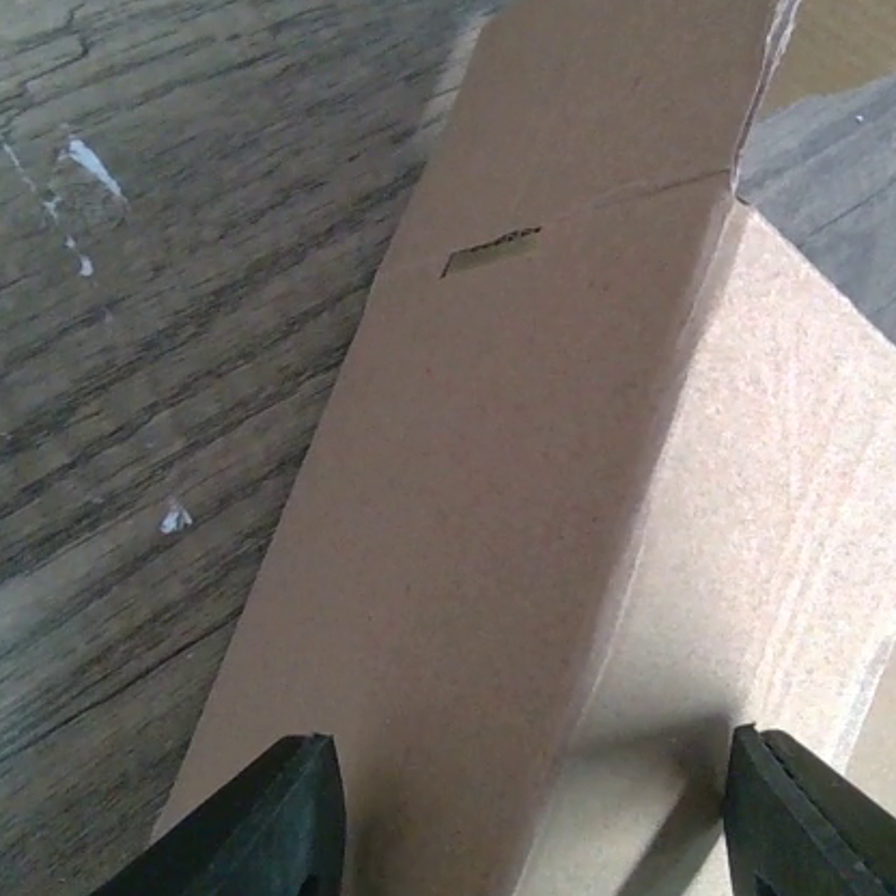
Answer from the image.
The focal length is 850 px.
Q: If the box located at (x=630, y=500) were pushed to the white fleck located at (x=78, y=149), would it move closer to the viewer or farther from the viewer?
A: farther
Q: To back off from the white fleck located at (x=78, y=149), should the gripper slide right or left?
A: right
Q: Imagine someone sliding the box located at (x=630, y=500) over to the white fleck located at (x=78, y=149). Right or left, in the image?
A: left
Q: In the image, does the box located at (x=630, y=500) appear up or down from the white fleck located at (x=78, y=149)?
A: down
